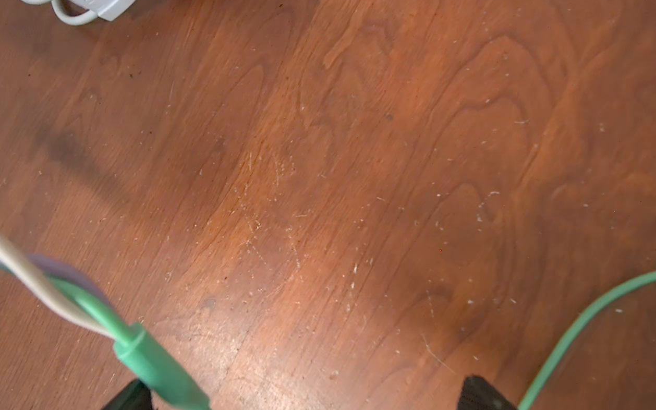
**When you look at this photo, can you tell me which of the two, the point at x=452, y=25 or the point at x=67, y=155, is positioned farther away from the camera that took it?**
point at x=67, y=155

**How far away from the viewer does the point at x=529, y=214 sit? [mm]**
169

**Distance of the point at x=410, y=390 from the lens? [mm]**
171

**Is the point at x=481, y=95 at less than 350 mm from the camera? Answer yes or no.**
yes

**For this image, determine the depth of the point at x=521, y=84. [mm]**
179

**Need depth of the point at x=352, y=393 from the camera. [mm]**
179

